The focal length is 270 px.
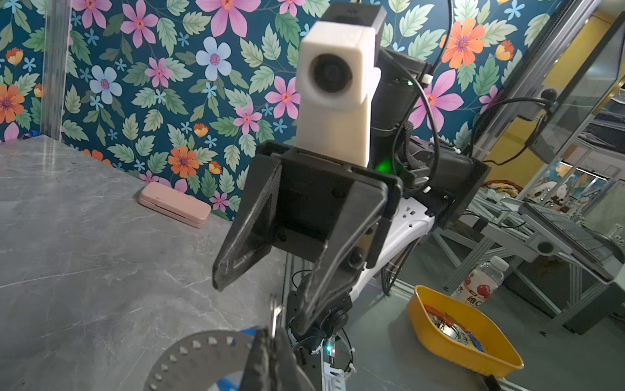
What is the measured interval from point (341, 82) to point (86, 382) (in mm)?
429

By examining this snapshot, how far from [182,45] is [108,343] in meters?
0.586

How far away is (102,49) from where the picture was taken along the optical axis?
1.956 ft

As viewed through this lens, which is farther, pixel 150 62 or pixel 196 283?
pixel 150 62

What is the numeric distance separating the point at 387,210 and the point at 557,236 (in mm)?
511

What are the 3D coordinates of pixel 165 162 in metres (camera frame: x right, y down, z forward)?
(-0.417, -0.086, 0.714)

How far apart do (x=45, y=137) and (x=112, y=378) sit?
62.4cm

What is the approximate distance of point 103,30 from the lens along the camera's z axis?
22.80 inches

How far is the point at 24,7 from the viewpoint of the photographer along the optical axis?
48.6cm

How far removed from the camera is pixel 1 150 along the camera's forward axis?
1.639ft

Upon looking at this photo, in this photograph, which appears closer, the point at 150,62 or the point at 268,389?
the point at 268,389

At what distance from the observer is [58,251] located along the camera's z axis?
1.319 ft

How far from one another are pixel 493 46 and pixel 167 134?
0.784 metres

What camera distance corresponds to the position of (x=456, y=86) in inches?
25.93

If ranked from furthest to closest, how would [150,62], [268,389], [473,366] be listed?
[473,366]
[150,62]
[268,389]

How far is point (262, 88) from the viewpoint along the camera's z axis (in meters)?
0.647

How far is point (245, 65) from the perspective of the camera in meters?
0.625

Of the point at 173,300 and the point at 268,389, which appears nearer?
the point at 268,389

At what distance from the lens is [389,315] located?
722 mm

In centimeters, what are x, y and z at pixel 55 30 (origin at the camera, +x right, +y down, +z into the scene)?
(-61.1, -37.0, 55.4)

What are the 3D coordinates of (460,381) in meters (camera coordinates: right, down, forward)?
(0.317, 0.380, 0.656)

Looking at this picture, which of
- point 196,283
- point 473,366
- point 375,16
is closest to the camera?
point 375,16

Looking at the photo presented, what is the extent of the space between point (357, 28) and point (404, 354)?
66.6 centimetres
